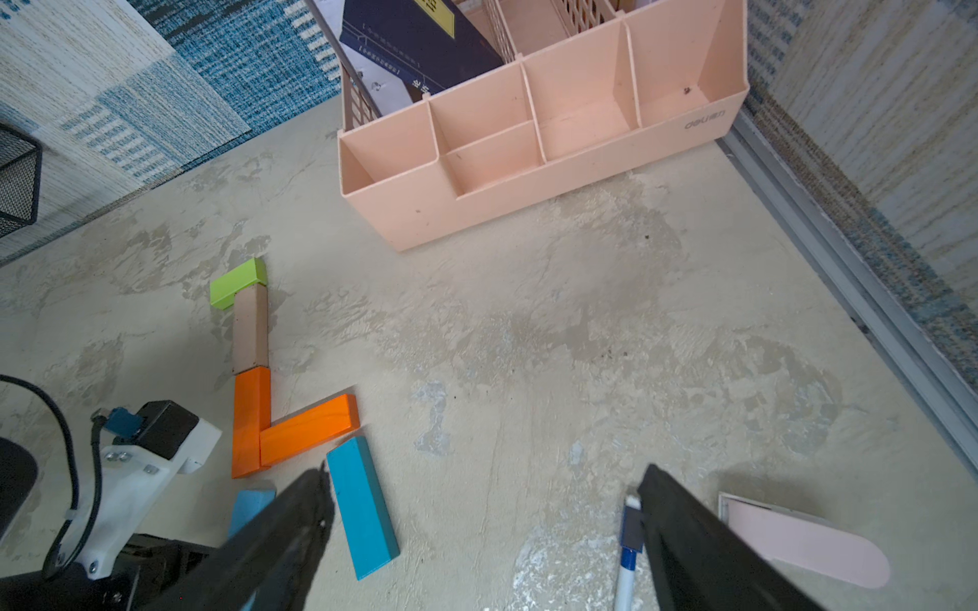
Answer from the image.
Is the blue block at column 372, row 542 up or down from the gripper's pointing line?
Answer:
Move the gripper down.
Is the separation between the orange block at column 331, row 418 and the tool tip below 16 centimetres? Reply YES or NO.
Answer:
NO.
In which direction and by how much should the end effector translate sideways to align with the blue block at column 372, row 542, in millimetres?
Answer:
About 84 millimetres to the left.
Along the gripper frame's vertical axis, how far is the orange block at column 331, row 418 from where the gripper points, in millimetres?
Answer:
It's 129 millimetres down in the gripper's frame.
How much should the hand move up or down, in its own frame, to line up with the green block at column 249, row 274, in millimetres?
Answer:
You'd move 56 millimetres down.
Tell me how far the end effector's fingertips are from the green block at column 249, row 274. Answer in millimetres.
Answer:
Estimated at 396 millimetres.
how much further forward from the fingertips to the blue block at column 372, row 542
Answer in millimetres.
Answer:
About 90 millimetres along the axis.
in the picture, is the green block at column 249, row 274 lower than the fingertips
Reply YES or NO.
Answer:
NO.
